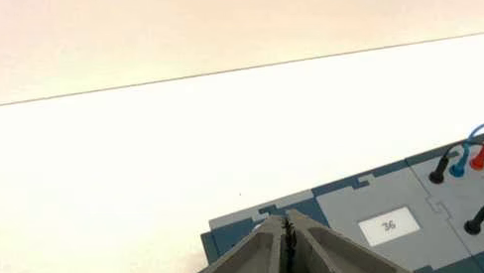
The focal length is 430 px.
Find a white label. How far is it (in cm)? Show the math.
Pixel: (389, 225)
Edge pixels: (364, 235), (414, 217)
Apparent size = √((414 − 364)² + (235 − 217)²) = 53 px
Actual size ≈ 4.8 cm
Distance from the camera = focal length × actual size ÷ apparent size = 430 × 4.8 ÷ 53 = 38.9 cm
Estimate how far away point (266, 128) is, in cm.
56.8
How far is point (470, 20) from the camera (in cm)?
65.0
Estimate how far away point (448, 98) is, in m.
0.588
